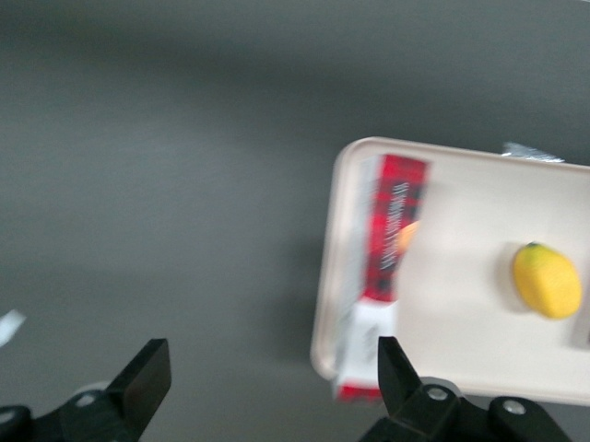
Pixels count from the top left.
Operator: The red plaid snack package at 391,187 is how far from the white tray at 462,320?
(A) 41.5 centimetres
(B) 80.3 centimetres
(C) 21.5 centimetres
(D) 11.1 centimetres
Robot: (C)
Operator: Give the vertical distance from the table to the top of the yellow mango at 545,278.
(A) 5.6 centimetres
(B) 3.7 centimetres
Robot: (B)
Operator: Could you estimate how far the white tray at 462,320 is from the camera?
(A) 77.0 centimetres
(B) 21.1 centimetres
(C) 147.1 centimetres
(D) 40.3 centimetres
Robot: (D)
